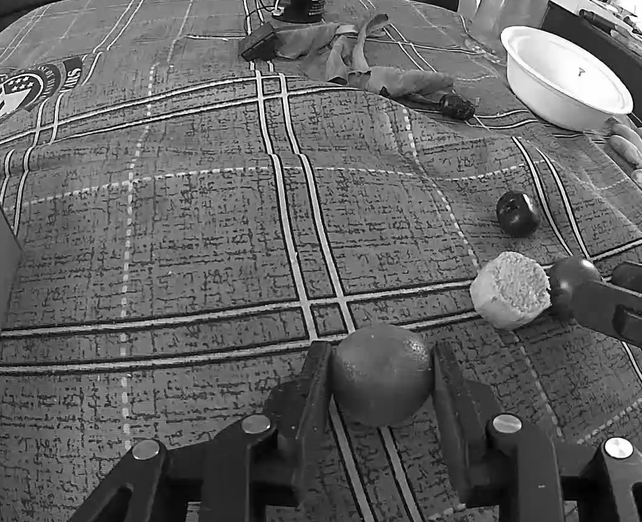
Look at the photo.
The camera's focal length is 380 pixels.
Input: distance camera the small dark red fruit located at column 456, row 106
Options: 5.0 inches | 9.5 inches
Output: 9.5 inches
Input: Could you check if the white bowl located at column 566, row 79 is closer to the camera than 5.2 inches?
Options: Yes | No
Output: No
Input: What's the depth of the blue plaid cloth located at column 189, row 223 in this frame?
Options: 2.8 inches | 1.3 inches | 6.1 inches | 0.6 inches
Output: 6.1 inches
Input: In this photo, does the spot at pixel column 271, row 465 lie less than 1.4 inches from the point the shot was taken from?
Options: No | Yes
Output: No
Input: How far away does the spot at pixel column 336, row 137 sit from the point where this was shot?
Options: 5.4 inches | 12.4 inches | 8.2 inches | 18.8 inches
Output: 8.2 inches
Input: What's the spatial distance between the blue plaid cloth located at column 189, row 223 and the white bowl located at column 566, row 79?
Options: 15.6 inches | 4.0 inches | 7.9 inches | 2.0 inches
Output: 15.6 inches
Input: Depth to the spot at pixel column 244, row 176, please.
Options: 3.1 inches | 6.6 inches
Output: 6.6 inches
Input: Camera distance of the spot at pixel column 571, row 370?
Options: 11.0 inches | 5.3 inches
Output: 5.3 inches
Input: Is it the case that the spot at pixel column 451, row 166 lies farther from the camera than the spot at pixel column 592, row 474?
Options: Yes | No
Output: Yes
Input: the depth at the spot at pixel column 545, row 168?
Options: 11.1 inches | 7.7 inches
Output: 7.7 inches
